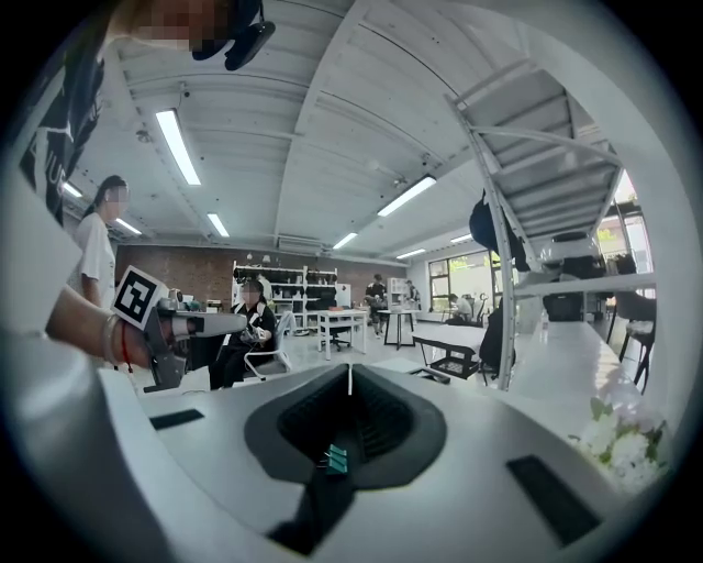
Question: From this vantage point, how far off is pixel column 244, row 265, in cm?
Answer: About 438.5 cm.

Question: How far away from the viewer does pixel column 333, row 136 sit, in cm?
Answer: About 166.5 cm.

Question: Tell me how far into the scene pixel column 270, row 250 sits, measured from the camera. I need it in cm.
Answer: About 470.5 cm.

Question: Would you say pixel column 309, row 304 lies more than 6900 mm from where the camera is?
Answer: No.

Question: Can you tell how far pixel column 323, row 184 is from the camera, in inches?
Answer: About 101.8 in.

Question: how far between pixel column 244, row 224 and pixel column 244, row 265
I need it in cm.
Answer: About 128.6 cm.

